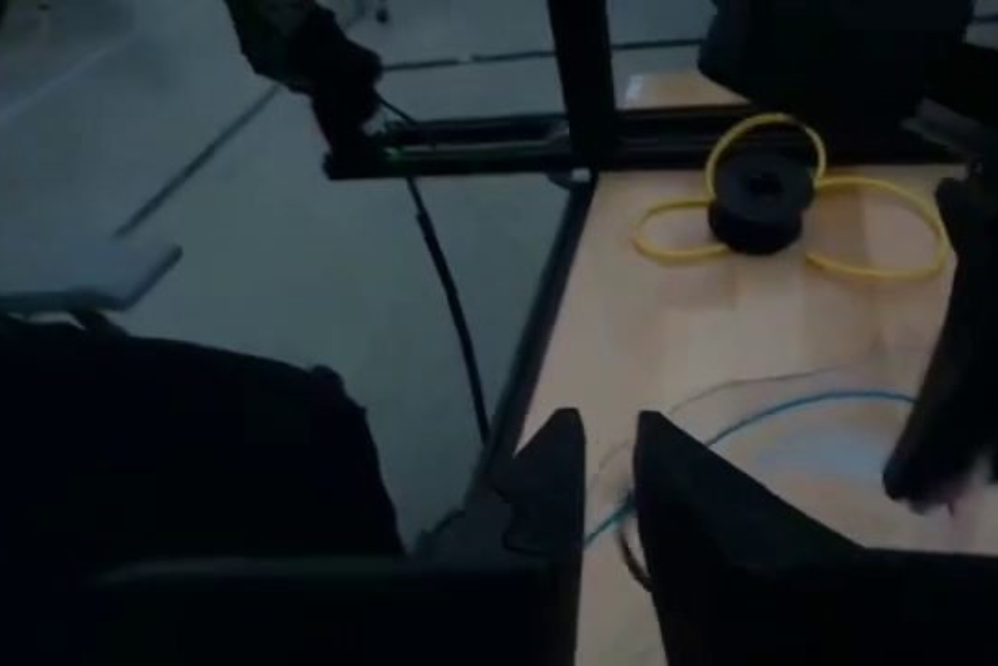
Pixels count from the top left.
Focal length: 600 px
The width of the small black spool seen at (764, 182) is 5.7 cm.
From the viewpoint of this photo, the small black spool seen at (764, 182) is 41.9 cm away.
